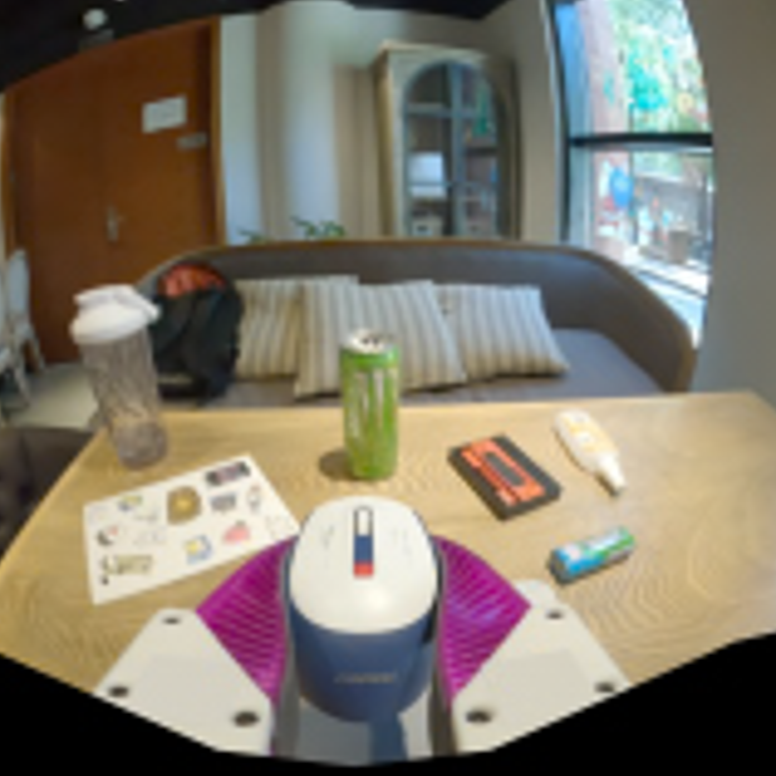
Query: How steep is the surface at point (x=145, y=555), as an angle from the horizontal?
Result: 1 deg
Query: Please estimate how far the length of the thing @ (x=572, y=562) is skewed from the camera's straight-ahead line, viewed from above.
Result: 75 deg
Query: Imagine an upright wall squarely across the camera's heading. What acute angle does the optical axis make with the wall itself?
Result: 63 deg
